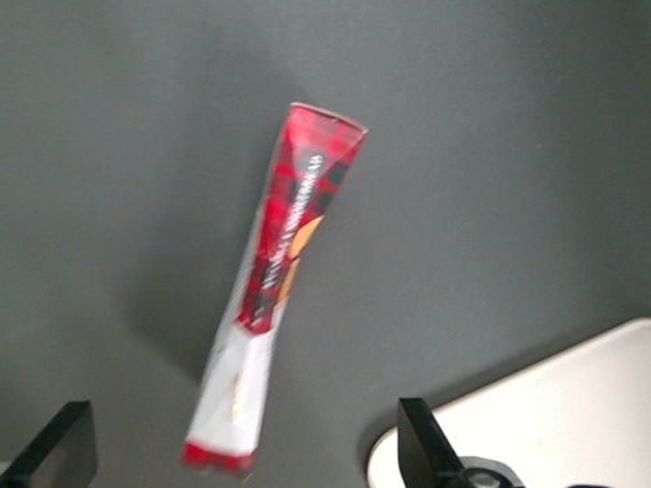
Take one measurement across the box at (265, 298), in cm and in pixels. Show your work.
True span ~ 20.8 cm
Edges: (207, 468), (330, 113)
Span in pixels = sqrt((330 - 207)**2 + (468 - 113)**2) = 376 px
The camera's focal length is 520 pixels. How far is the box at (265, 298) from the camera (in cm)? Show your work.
Distance = focal length * true span / span in pixels = 520 * 20.8 / 376 = 28.8 cm
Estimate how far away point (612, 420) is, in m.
0.412
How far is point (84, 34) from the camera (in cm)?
34.6
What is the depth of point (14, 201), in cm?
36.1
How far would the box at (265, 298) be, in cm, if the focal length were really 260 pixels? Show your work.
Distance = focal length * true span / span in pixels = 260 * 20.8 / 376 = 14.4 cm
